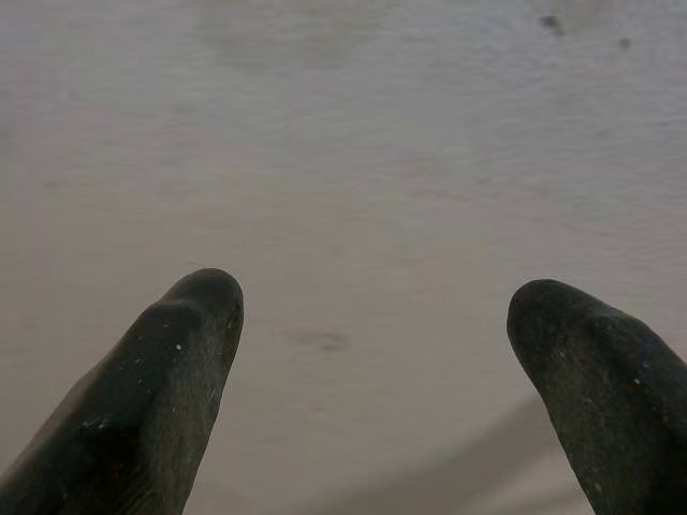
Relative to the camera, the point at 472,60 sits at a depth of 170 millimetres.
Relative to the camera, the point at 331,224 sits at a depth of 215 millimetres.
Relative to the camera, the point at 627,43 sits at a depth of 162 millimetres.
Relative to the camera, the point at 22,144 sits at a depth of 203 millimetres.
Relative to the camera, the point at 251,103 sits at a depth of 186 millimetres.
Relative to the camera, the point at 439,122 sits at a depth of 184 millimetres.
